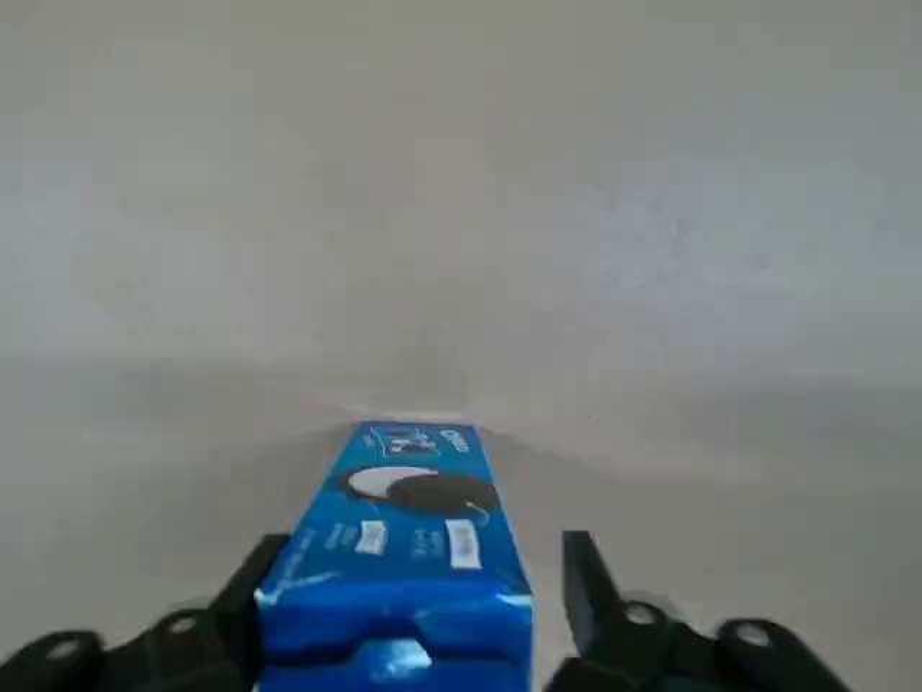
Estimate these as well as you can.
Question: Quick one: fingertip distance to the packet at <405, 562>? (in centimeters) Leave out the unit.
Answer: 1.9

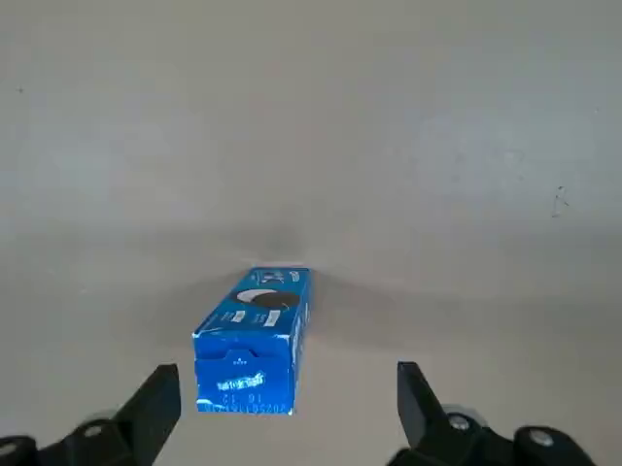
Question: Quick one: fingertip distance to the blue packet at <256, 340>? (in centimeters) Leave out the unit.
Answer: 8.0

